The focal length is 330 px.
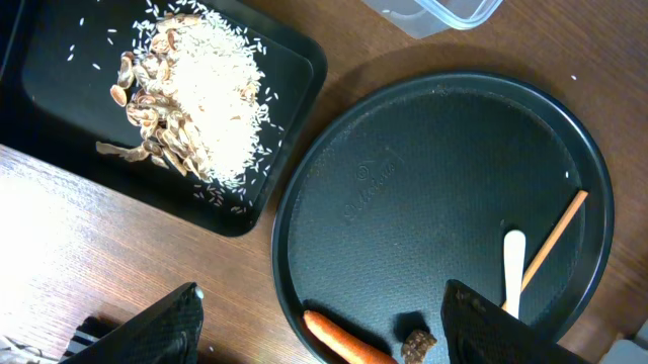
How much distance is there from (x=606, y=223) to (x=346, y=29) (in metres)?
0.345

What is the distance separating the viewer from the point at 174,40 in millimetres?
290

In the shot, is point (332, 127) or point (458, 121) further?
point (458, 121)

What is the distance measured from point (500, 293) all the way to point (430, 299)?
0.083 metres

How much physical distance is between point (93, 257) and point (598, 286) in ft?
1.869

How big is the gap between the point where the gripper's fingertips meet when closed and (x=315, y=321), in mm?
287

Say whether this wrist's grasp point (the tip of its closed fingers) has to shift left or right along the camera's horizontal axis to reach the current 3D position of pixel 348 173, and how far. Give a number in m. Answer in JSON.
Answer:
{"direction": "right", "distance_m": 0.025}

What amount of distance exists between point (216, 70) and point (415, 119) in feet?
0.638

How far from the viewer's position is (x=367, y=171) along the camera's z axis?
1.092ft

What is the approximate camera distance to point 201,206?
0.322 meters

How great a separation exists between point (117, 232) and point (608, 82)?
1.725 feet

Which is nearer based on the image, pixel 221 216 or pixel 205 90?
pixel 205 90

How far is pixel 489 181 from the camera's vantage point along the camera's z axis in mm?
346

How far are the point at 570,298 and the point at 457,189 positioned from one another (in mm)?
196

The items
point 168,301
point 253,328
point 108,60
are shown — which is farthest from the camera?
point 253,328

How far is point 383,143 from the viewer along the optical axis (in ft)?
1.074

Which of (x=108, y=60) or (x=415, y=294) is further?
(x=415, y=294)

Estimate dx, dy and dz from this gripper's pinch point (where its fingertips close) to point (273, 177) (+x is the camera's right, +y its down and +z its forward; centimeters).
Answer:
(-4.9, -3.9, 22.7)

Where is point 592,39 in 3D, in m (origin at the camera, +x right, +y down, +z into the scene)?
(0.270, -0.144, 0.327)

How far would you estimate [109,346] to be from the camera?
60 millimetres

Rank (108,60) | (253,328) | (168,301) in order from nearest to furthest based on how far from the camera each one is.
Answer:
(168,301) → (108,60) → (253,328)

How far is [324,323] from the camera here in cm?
35.9

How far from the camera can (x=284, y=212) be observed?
32.2 cm

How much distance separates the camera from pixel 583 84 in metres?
0.336

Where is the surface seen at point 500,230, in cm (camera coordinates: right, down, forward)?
(19.3, 5.2, 35.9)

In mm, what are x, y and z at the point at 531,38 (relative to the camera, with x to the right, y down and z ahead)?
(204, -143, 322)

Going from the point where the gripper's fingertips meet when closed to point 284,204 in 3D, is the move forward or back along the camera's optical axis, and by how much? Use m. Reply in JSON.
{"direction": "forward", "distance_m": 0.223}
